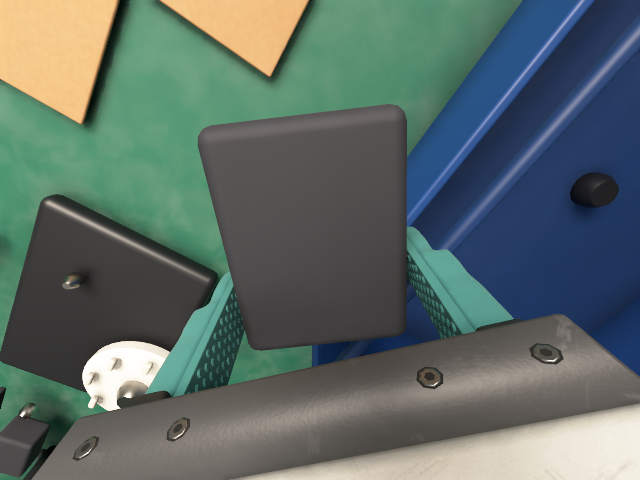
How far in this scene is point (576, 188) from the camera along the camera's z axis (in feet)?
0.993

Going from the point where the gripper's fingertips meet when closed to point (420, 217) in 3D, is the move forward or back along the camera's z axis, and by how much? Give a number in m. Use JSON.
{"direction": "forward", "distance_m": 0.167}

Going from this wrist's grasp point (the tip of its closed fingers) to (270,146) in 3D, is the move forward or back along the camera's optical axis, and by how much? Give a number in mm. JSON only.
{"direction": "back", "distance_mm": 51}

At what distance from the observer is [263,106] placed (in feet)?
0.920

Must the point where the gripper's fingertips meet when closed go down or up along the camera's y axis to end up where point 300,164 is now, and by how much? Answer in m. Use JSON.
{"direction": "up", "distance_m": 0.040}

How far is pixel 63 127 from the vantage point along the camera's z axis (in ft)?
0.936

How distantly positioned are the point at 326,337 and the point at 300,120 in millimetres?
91

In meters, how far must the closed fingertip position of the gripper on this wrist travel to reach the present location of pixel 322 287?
0.030

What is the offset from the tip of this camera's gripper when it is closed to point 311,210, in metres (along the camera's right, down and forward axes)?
(-0.004, -0.025, -0.042)

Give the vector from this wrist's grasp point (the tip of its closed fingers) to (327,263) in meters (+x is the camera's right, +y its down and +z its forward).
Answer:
(0.003, -0.004, -0.034)

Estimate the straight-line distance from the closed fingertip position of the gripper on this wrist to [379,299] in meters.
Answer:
0.038

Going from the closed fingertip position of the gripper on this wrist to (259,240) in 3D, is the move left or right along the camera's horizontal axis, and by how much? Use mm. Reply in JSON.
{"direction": "left", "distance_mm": 24}

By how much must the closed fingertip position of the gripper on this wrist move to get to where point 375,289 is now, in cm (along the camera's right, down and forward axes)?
(2.3, 0.7, -2.9)

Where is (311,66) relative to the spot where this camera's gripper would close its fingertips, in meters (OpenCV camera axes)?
(-0.008, -0.172, 0.115)

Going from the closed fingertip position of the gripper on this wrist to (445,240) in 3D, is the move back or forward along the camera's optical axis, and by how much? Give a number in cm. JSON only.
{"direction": "forward", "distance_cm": 2.1}

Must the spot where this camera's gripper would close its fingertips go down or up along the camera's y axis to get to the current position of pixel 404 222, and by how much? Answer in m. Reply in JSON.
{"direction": "up", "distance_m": 0.020}

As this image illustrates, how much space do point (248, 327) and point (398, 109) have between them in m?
0.106

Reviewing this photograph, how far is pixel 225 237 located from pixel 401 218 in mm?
68

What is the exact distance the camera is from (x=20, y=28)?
24.5 cm

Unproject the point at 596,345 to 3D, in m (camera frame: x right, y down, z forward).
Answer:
(0.048, 0.018, 0.051)
